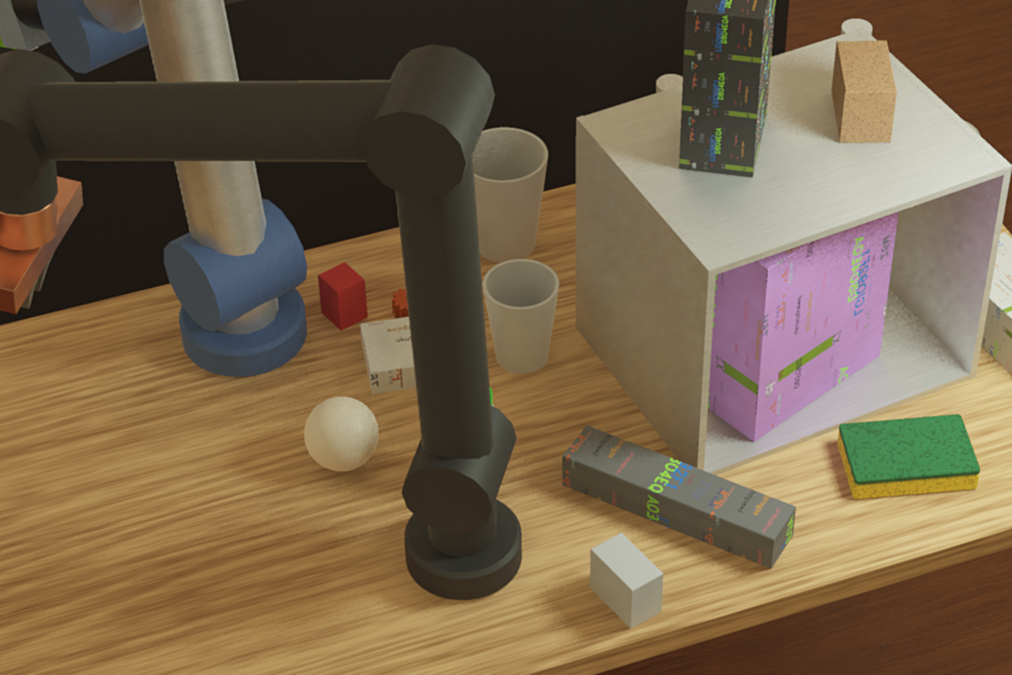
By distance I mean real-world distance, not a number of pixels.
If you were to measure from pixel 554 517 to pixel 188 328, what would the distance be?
1.330ft

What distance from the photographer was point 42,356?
213.8 centimetres

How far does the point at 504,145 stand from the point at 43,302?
0.640 metres

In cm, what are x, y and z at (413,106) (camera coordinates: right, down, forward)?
(-6.5, -16.2, 157.2)

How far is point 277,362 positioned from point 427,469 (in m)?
0.346

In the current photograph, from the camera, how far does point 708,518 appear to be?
6.312ft

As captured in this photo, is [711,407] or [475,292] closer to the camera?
[475,292]

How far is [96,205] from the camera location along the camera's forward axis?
2486 millimetres

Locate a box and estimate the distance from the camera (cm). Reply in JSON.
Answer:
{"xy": [863, 92], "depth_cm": 191.5}

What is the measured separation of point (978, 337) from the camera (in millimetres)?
2055

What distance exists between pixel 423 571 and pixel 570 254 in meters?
0.462

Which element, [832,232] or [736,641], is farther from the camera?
[736,641]

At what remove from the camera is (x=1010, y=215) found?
11.795 feet

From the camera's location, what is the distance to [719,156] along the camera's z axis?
1910 millimetres

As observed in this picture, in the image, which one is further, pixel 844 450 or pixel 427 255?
pixel 844 450

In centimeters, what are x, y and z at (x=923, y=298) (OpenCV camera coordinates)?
(39.5, -3.7, 212.2)

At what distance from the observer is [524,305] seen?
6.947ft

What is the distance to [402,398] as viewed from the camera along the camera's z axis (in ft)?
6.842
